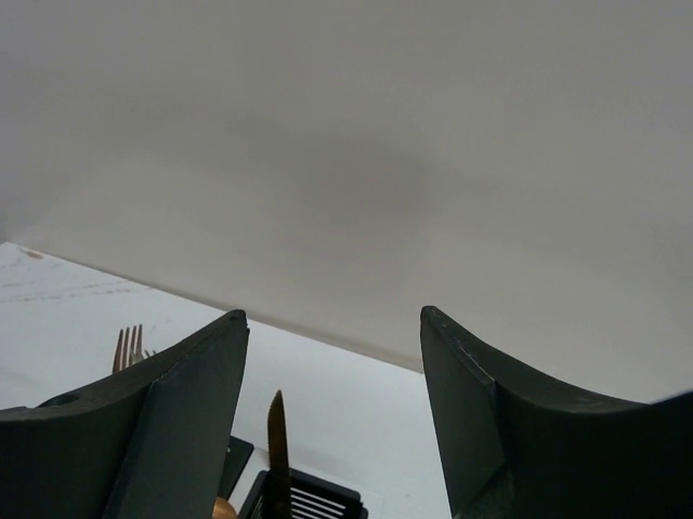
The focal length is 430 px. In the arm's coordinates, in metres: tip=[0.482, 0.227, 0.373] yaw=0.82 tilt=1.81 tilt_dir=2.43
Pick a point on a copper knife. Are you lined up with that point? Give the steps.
Copper knife: pixel (277, 502)
Going straight down, the gripper lands: below the picture
Error right in the picture ≈ -0.016 m
Error up in the picture ≈ 0.042 m
Picture right, in the arm's axes = (cos(yaw), sin(yaw)) = (cos(0.82), sin(0.82)) = (0.682, 0.731)
Picture up, in the arm's axes = (-sin(yaw), cos(yaw)) = (-0.731, 0.682)
Move = error right · picture right + error up · picture up = -0.016 · (0.682, 0.731) + 0.042 · (-0.731, 0.682) = (-0.042, 0.017) m
Goal = tip + move = (0.482, 0.227) + (-0.042, 0.017) = (0.440, 0.244) m
Distance to move = √((-0.042)² + 0.017²) = 0.045 m
Lined up (within 0.02 m)? 0.045 ≥ 0.02, so no
